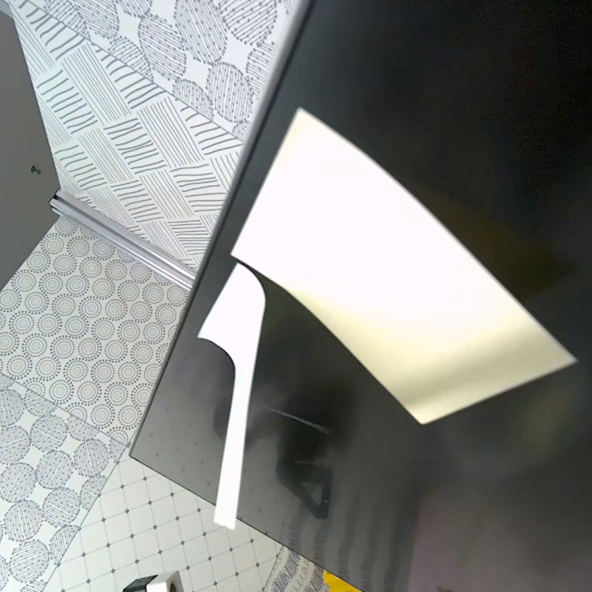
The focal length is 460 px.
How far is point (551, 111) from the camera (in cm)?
7.4
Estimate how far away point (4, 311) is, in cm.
85.8
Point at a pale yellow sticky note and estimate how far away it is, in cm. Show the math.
Location: (340, 238)
Edge pixels: (267, 175), (506, 389)
Span in the image = sqrt((506 - 267)^2 + (389 - 175)^2) = 321 px
Actual span: about 7.7 cm
Depth = focal length * actual span / span in the image = 460 * 7.7 / 321 = 11.0 cm
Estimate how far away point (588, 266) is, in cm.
9.3
